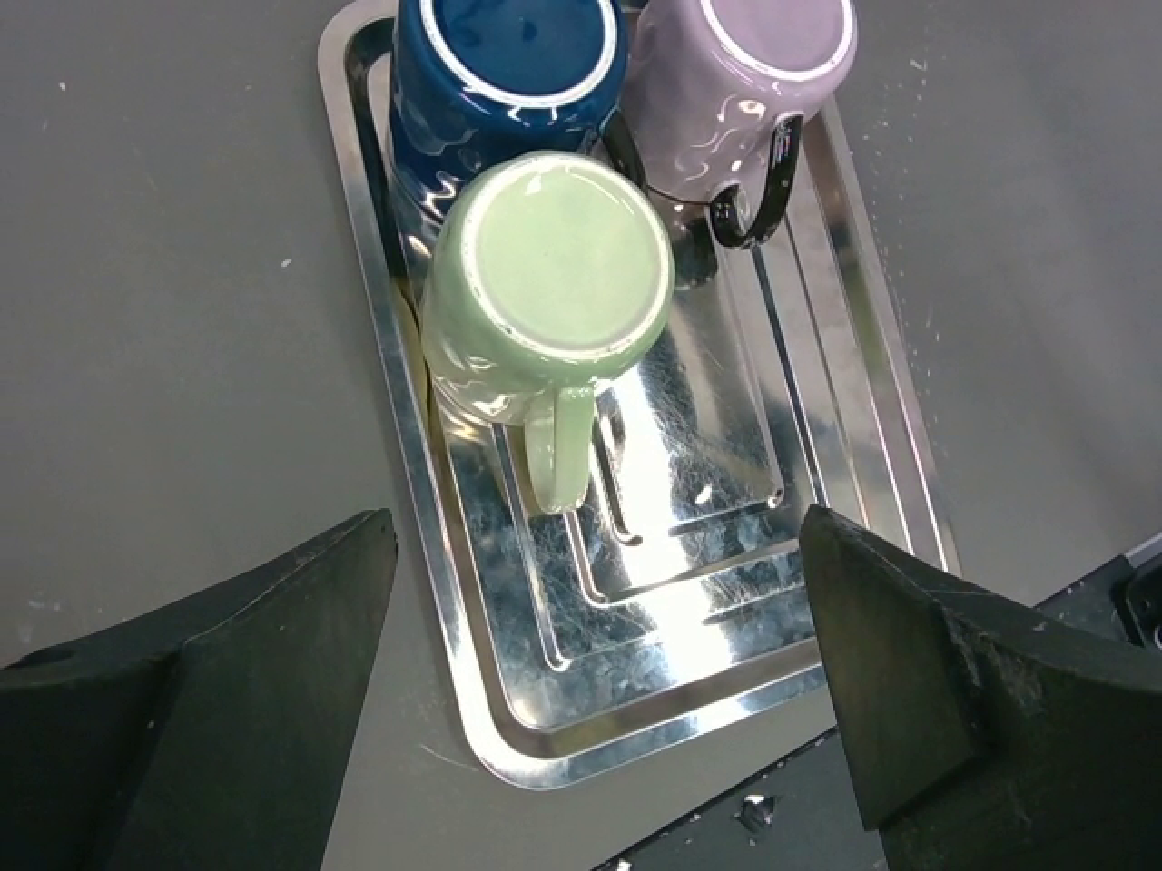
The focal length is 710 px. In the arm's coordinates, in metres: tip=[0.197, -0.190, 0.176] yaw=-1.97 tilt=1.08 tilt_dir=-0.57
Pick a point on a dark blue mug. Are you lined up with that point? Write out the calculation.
Dark blue mug: at (498, 80)
Going straight down, the gripper lands at: (481, 549)
Error right in the image ≈ -0.013 m (measured in the arm's xy plane; from this camera angle, the point appears right of the landing spot)
Error up in the image ≈ 0.155 m
Image right, in the arm's axes = (cos(yaw), sin(yaw)) = (cos(-1.97), sin(-1.97)) = (-0.389, -0.921)
Image up, in the arm's axes = (-sin(yaw), cos(yaw)) = (0.921, -0.389)
Move = error right · image right + error up · image up = -0.013 · (-0.389, -0.921) + 0.155 · (0.921, -0.389) = (0.148, -0.048) m
Target = tip + move = (0.197, -0.190) + (0.148, -0.048) = (0.345, -0.238) m
Distance to move = √(0.148² + (-0.048)²) = 0.156 m
Lined up (within 0.02 m)? 0.156 ≥ 0.02, so no
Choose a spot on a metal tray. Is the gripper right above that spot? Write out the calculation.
Metal tray: at (620, 626)
Going straight down, the gripper lands at: (481, 549)
Error right in the image ≈ 0.063 m
Error up in the image ≈ -0.033 m
Image right, in the arm's axes = (cos(yaw), sin(yaw)) = (cos(-1.97), sin(-1.97)) = (-0.389, -0.921)
Image up, in the arm's axes = (-sin(yaw), cos(yaw)) = (0.921, -0.389)
Move = error right · image right + error up · image up = 0.063 · (-0.389, -0.921) + (-0.033) · (0.921, -0.389) = (-0.055, -0.045) m
Target = tip + move = (0.197, -0.190) + (-0.055, -0.045) = (0.142, -0.235) m
Distance to move = √((-0.055)² + (-0.045)²) = 0.071 m
Lined up (within 0.02 m)? 0.071 ≥ 0.02, so no
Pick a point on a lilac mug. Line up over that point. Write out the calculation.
Lilac mug: at (728, 77)
Going straight down, the gripper lands at: (481, 549)
Error right in the image ≈ 0.076 m
Error up in the image ≈ 0.177 m
Image right, in the arm's axes = (cos(yaw), sin(yaw)) = (cos(-1.97), sin(-1.97)) = (-0.389, -0.921)
Image up, in the arm's axes = (-sin(yaw), cos(yaw)) = (0.921, -0.389)
Move = error right · image right + error up · image up = 0.076 · (-0.389, -0.921) + 0.177 · (0.921, -0.389) = (0.133, -0.139) m
Target = tip + move = (0.197, -0.190) + (0.133, -0.139) = (0.330, -0.329) m
Distance to move = √(0.133² + (-0.139)²) = 0.192 m
Lined up to begin with (within 0.02 m)? 0.192 ≥ 0.02, so no
